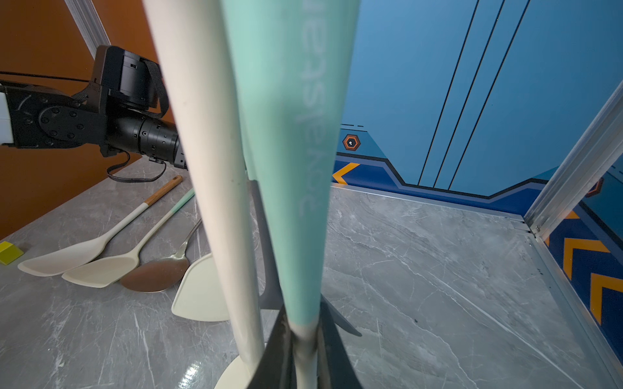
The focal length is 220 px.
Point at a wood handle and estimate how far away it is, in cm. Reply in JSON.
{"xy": [178, 179], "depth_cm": 64.3}
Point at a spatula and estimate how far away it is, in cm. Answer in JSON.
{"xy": [53, 264], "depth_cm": 41.5}
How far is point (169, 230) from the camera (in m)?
0.505
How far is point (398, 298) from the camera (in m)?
0.374
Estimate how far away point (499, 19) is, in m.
0.376
